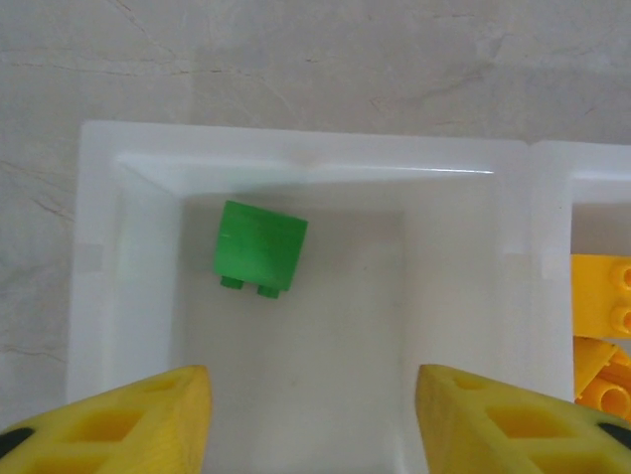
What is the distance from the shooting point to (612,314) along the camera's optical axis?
0.480ft

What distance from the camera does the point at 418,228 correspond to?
16.5 cm

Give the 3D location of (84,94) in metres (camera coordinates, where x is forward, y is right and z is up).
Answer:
(0.173, -0.104, 0.064)

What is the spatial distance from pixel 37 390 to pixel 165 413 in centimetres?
14.1

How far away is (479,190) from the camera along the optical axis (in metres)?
0.110

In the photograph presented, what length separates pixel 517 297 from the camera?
0.346 feet

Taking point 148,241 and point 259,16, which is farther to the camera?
point 259,16

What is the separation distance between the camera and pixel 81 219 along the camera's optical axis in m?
0.097

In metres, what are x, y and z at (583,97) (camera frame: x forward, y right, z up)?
(0.196, 0.135, 0.070)

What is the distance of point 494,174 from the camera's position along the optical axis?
4.21 inches

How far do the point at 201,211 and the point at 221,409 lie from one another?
0.088 meters

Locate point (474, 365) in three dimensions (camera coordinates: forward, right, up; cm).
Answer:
(11.7, 4.8, -3.9)

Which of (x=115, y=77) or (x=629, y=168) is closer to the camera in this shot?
(x=629, y=168)

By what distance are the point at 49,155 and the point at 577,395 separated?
9.26 inches

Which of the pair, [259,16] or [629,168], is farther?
[259,16]

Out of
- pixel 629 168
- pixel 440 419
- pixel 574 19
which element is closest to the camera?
pixel 440 419

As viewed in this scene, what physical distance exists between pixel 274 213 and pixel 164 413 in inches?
3.46

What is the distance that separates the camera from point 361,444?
0.575 ft

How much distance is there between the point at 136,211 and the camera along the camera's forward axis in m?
0.108

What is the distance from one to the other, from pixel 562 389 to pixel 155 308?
0.124m

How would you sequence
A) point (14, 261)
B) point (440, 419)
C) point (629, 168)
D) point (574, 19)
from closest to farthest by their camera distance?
point (440, 419)
point (629, 168)
point (14, 261)
point (574, 19)

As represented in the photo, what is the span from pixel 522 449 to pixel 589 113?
0.650 feet

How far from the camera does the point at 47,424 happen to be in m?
0.063
